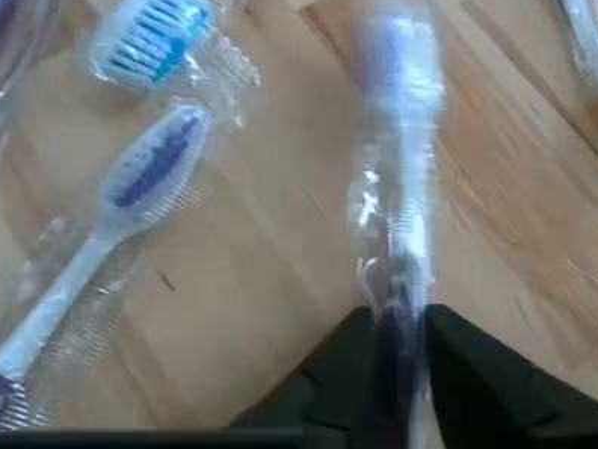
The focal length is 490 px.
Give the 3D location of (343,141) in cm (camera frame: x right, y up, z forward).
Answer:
(1.1, 2.0, 11.9)

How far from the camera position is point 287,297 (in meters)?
0.105

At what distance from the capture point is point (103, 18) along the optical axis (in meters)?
0.127

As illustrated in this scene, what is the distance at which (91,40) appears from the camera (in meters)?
0.125

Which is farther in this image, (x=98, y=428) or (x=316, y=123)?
(x=316, y=123)

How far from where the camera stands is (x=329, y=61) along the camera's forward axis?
0.127m

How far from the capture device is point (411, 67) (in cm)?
12.5

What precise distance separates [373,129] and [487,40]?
4.6cm

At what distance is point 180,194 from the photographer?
112 mm

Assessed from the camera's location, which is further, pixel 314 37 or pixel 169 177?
pixel 314 37

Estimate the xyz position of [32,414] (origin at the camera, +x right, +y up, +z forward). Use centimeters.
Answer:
(-4.8, -3.5, 9.4)

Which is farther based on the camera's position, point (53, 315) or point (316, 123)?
point (316, 123)

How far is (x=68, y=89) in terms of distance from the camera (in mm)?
120

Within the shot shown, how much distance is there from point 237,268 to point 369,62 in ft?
0.211

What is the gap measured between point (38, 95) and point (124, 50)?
0.023 metres

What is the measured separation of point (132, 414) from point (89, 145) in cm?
5.9

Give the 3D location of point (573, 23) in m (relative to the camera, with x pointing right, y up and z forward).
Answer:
(0.081, 0.059, 0.136)

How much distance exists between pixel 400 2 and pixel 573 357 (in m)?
0.103

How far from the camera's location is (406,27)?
0.131 meters

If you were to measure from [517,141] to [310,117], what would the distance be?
5.4 cm

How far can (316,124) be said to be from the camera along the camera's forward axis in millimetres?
120
